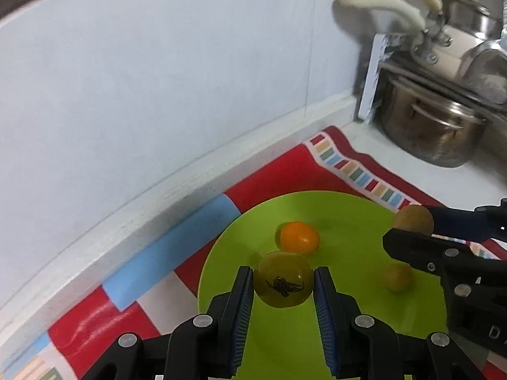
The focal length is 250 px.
how far away is the steel pot at 431,127 from the small orange fruit at 299,236
A: 26 centimetres
B: 16 centimetres
C: 70 centimetres
D: 43 centimetres
A

I'd like to know which is nearer the camera: the small tan fruit at 398,276 or the lime green plate.
A: the small tan fruit
B: the lime green plate
B

Along the viewing direction, how far away is the steel pot?
A: 31 centimetres
B: 59 centimetres
C: 111 centimetres
A

Between the yellow-green tomato-like fruit at 284,278 and the small orange fruit at 299,236, which is nearer the lens?
A: the yellow-green tomato-like fruit
B: the small orange fruit
A

